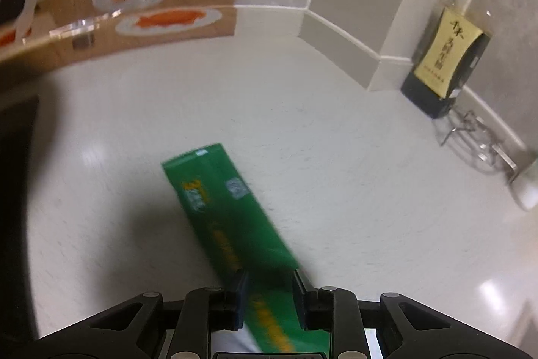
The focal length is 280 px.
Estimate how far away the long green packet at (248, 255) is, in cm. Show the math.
Physical span ~ 5.3 cm
Endpoints: (217, 273), (280, 237)
Span in the image = sqrt((280 - 217)**2 + (273 - 237)**2) = 73 px
Depth = focal length * physical span / span in the image = 280 * 5.3 / 73 = 20.3 cm
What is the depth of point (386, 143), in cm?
31.2
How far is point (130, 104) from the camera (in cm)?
26.9
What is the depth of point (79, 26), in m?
0.268
